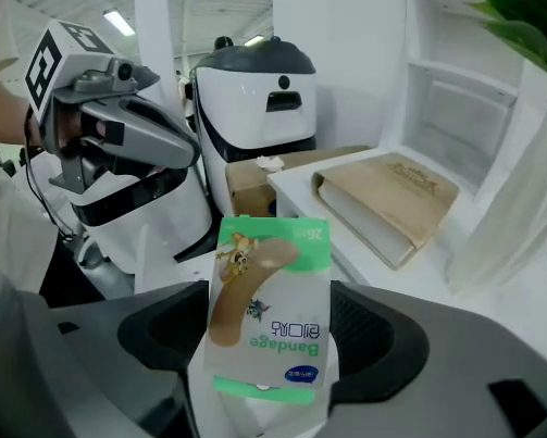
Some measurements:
Of the surface at (x=128, y=240) and the surface at (x=216, y=297), is the latter farther from the camera? Yes or no?
Answer: no
Camera-wise, the surface at (x=249, y=102) or the surface at (x=251, y=261), which is closer?
Answer: Pretty sure it's the surface at (x=251, y=261).
The surface at (x=415, y=120) and the surface at (x=421, y=184): which is further from the camera?
Answer: It would be the surface at (x=415, y=120).
What's the straight distance from the surface at (x=251, y=261) over to the surface at (x=216, y=297), in cm?
Answer: Estimated: 2.8 centimeters.
What is the distance between the camera and the surface at (x=220, y=140), in cm?
Answer: 60.5 centimeters from the camera.
I'm wondering how far the surface at (x=128, y=240) is from the surface at (x=220, y=140). In cm, please.
Answer: Best guess: 55.0 centimeters.
